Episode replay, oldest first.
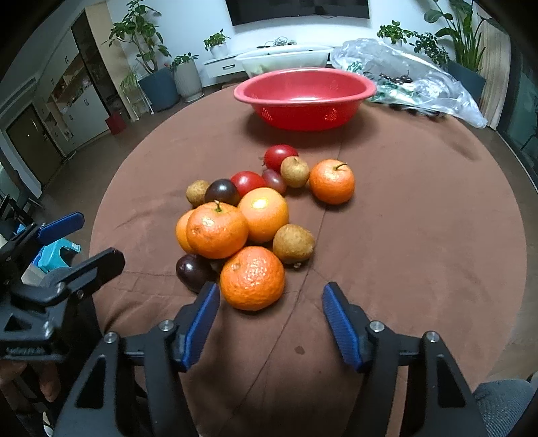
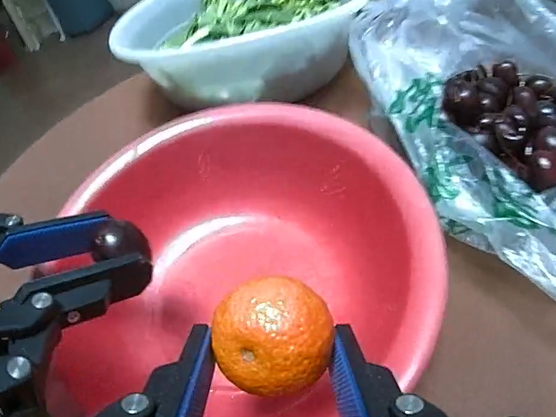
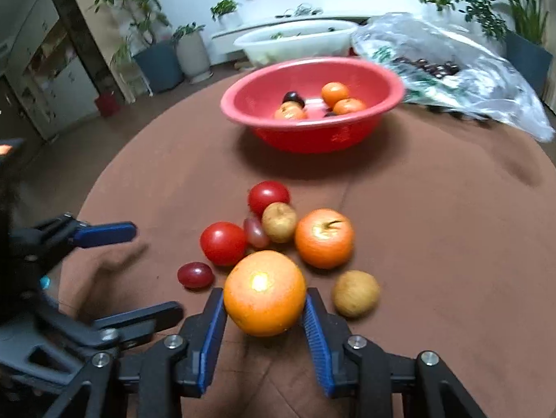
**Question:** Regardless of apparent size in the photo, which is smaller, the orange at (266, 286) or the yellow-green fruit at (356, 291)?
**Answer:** the yellow-green fruit

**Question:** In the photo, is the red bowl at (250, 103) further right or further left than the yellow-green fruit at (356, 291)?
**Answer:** left

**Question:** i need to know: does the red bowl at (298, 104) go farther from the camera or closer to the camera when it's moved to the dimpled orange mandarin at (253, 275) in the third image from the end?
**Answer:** closer

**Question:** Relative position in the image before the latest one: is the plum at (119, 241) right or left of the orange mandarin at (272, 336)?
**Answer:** left

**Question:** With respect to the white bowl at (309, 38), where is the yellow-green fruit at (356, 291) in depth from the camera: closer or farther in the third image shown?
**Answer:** closer

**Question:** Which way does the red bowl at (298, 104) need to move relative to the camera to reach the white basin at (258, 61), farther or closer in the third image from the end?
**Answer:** farther

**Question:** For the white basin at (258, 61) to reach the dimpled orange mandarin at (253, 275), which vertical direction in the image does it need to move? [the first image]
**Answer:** down

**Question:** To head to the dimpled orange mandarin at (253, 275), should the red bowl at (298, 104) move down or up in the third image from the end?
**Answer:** down

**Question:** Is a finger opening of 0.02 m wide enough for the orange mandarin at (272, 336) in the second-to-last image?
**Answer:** no

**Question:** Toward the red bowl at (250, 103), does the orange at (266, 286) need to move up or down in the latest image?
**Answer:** up

